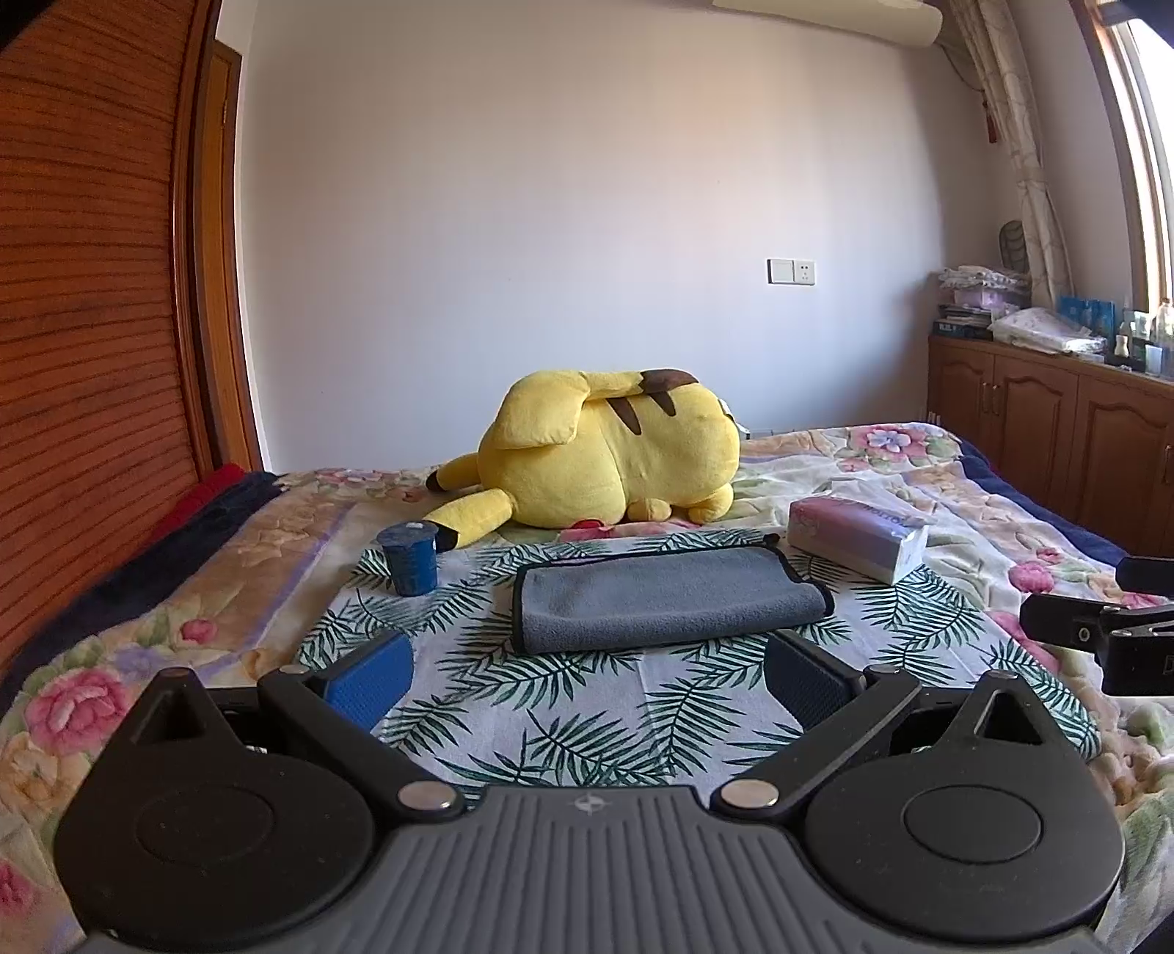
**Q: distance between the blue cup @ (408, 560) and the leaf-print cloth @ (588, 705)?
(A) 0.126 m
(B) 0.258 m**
B

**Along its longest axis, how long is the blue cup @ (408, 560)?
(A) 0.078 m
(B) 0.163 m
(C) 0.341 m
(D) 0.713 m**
A

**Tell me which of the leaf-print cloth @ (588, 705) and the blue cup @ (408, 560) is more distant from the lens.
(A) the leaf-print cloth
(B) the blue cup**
B

